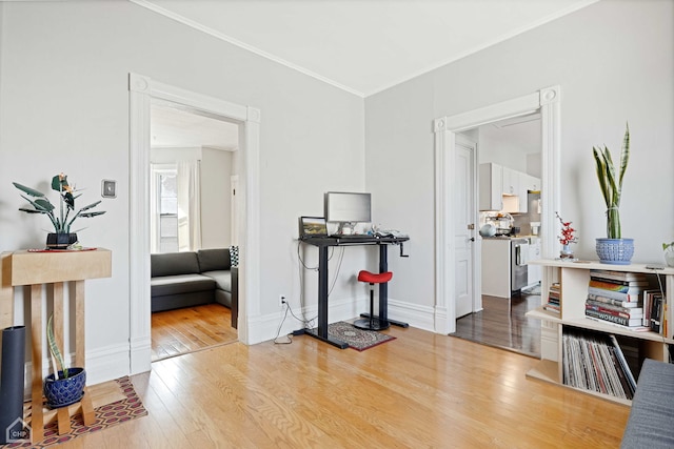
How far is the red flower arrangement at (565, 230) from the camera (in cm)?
259.4
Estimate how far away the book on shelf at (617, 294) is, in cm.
225.8
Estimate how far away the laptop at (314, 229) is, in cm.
369.6
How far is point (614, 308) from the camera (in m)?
2.248
